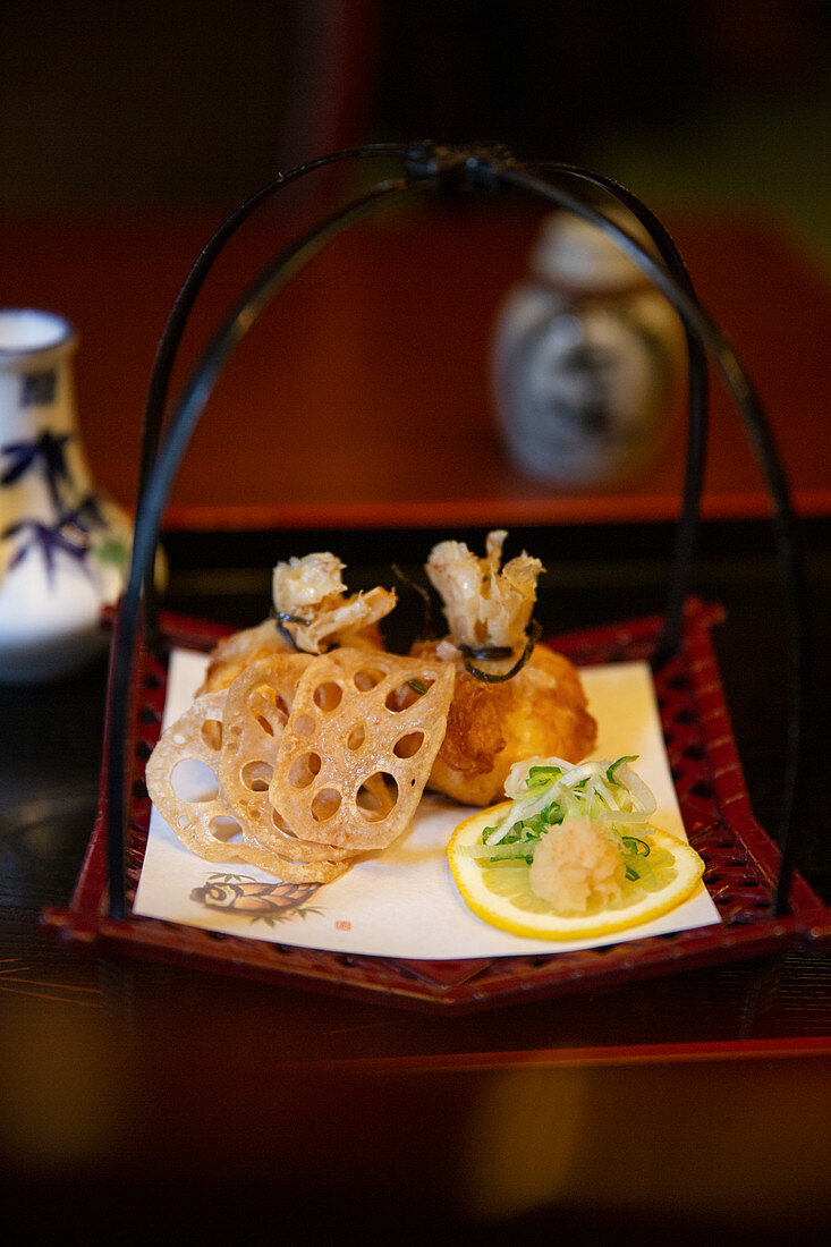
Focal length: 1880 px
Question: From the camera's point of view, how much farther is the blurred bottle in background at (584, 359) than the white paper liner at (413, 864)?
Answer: Around 27.1 cm deeper.

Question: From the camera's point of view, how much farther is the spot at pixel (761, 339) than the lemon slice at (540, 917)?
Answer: Around 51.4 cm deeper.

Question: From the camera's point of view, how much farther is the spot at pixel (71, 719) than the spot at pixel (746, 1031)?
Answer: Around 11.7 cm deeper.

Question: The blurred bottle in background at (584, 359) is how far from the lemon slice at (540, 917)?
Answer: About 34.4 cm, straight-line.

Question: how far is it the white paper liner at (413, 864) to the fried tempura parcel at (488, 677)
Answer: My estimate is 5.1 cm.

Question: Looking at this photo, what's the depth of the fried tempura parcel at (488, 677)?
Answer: Depth: 47.3 cm.

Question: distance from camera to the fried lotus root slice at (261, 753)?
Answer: 45.6 cm from the camera.

